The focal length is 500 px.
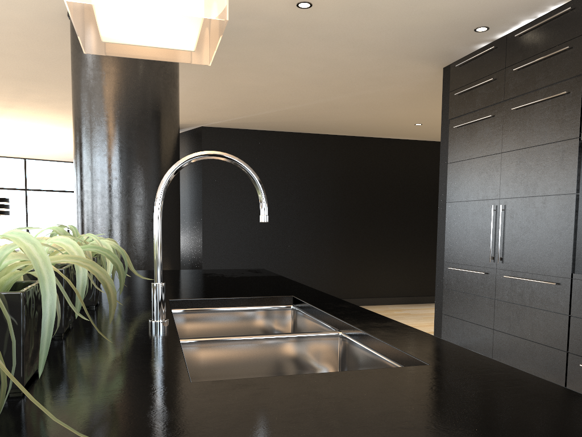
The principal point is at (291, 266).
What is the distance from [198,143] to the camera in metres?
7.42

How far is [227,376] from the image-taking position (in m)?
1.24

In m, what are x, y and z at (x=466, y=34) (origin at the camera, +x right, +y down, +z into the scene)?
(1.31, -1.72, 3.74)

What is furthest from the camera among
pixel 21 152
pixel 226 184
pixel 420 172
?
pixel 21 152

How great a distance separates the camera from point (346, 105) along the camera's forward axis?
5.97m

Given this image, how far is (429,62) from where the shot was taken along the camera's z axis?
436 cm

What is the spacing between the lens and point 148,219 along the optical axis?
361 centimetres

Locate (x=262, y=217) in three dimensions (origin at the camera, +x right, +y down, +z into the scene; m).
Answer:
(-0.07, -0.12, 1.23)

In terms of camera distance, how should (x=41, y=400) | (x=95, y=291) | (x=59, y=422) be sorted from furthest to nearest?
1. (x=95, y=291)
2. (x=41, y=400)
3. (x=59, y=422)

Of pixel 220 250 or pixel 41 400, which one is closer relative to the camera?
pixel 41 400

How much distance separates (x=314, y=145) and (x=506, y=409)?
24.4 ft

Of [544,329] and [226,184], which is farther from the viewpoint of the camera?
[226,184]

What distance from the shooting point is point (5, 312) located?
0.53m

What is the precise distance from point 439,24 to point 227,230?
4626 mm

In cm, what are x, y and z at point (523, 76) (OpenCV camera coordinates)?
(163, -133, 352)

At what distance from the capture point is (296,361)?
4.23ft

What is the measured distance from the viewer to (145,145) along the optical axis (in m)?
3.56

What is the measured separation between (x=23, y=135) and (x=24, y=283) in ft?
28.6

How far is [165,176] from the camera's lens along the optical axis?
1.17 m

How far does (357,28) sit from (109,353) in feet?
11.1

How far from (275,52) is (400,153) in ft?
14.7

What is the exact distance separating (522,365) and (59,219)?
11.0 m

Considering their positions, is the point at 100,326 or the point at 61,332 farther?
the point at 100,326
